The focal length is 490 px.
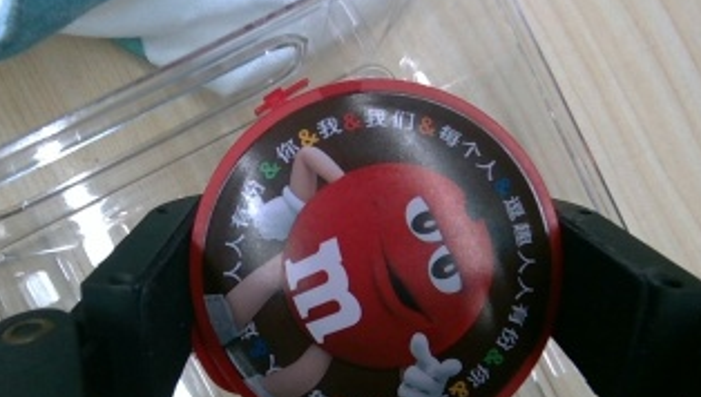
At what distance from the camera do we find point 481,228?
81 mm

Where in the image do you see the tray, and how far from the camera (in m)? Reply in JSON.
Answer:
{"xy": [474, 18], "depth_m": 0.172}

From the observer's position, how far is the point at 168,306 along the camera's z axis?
7.1 cm

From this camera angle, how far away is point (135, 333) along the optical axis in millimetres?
63

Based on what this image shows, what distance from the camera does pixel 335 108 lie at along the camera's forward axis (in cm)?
7.8

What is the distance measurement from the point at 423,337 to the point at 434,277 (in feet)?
0.033

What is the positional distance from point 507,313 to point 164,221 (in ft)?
0.197

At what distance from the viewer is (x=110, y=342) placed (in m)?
0.064

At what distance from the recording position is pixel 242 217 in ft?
0.256

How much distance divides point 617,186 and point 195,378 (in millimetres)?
160

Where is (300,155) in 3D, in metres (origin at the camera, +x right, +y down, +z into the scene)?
(-0.008, -0.007, 0.078)

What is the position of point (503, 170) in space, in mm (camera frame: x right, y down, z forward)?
(25, -5, 82)

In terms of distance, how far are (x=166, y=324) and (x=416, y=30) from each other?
0.135m

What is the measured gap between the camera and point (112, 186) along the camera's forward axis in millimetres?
154

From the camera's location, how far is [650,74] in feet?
0.593

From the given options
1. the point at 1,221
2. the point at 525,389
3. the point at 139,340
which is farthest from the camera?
the point at 525,389

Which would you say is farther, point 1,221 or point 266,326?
point 1,221

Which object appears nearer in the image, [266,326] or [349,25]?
[266,326]
